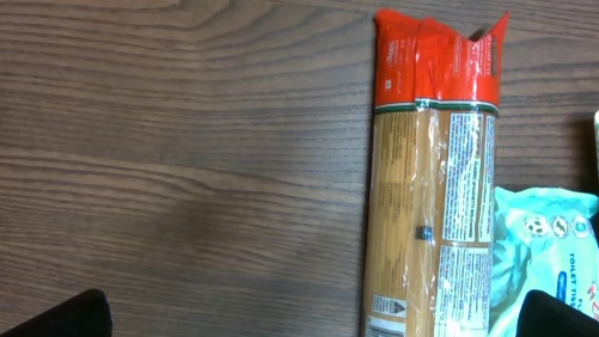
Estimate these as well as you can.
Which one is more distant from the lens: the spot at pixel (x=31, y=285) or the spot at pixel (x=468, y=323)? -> Probably the spot at pixel (x=31, y=285).
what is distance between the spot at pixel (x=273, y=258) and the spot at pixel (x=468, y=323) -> Around 0.129 m, point to point.
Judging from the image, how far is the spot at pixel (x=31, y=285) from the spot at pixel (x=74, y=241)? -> Somewhere around 0.043 m.
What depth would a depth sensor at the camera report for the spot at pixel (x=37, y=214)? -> Around 0.274 m.
